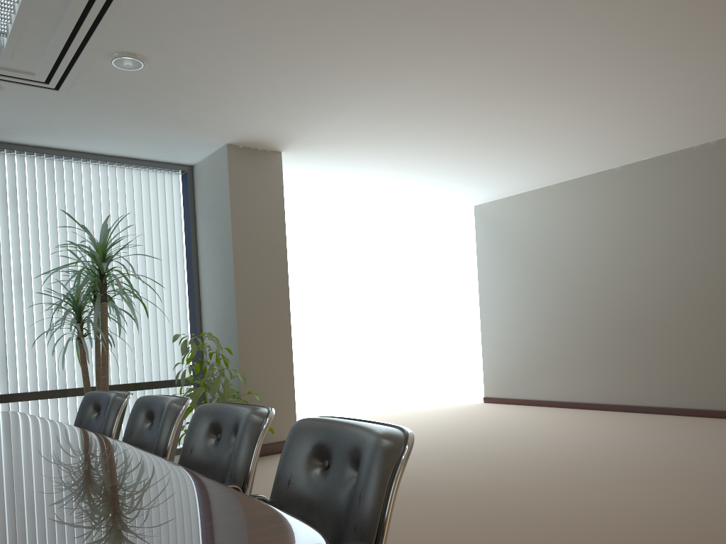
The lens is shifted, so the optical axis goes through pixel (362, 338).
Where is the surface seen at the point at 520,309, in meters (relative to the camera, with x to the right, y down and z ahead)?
(2.27, -0.42, 9.02)

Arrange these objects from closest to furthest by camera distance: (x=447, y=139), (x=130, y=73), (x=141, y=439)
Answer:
(x=141, y=439), (x=130, y=73), (x=447, y=139)

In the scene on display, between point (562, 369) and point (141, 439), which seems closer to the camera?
point (141, 439)

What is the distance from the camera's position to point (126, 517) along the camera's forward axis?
1343 mm

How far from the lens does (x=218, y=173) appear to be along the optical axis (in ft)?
20.3

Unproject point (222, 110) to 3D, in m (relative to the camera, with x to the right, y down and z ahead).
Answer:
(-1.15, -1.88, 5.14)

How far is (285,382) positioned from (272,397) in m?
0.20

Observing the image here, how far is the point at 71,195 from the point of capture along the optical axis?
6032 mm

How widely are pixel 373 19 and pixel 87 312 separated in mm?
3950

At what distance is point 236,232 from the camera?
237 inches

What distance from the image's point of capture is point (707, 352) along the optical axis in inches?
275

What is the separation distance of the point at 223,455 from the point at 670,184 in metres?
6.64

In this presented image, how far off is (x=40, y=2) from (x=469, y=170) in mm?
5083

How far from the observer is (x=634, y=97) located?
211 inches

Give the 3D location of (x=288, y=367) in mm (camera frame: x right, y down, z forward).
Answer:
(-757, 292, 6327)

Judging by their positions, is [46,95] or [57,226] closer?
[46,95]

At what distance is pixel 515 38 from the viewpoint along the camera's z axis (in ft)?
13.7

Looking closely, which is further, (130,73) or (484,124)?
(484,124)

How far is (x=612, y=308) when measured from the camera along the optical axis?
786cm

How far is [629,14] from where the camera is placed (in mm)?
3919

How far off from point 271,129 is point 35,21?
7.62 ft

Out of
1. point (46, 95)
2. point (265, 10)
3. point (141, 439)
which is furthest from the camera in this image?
point (46, 95)

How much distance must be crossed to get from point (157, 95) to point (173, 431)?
299cm
